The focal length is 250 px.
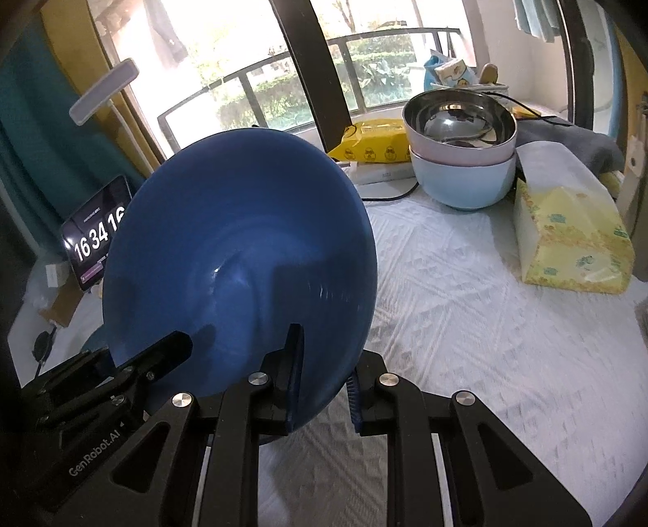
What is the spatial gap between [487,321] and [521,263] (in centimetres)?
6.4

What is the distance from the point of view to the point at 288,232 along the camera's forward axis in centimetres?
16.7

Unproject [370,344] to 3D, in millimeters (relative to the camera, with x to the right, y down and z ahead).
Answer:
(34, 59, 175)

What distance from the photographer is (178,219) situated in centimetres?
15.6

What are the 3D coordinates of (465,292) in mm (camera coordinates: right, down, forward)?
(112, 22, 177)

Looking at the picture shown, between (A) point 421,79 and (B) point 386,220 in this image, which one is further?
(A) point 421,79

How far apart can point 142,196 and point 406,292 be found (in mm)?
210

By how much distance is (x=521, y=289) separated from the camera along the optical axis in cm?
15.5

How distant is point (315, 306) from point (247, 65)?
195.2cm

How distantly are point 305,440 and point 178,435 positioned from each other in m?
0.114

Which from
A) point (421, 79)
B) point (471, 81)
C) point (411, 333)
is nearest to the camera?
point (411, 333)

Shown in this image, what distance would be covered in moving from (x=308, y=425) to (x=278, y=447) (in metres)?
0.027

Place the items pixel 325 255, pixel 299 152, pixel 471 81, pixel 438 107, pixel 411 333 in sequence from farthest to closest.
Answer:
pixel 471 81 → pixel 438 107 → pixel 411 333 → pixel 325 255 → pixel 299 152

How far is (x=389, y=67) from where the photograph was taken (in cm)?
148.3

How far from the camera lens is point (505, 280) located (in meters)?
0.167

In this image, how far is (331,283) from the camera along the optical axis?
148 millimetres

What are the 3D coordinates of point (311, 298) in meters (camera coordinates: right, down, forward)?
(-0.008, 0.022, 0.157)

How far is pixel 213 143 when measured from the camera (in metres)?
0.129

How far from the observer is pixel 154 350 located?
11.2 centimetres

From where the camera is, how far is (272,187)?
0.150 meters

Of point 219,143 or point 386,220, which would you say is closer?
point 219,143

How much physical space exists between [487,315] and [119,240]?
0.267m

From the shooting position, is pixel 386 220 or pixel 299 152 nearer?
pixel 299 152
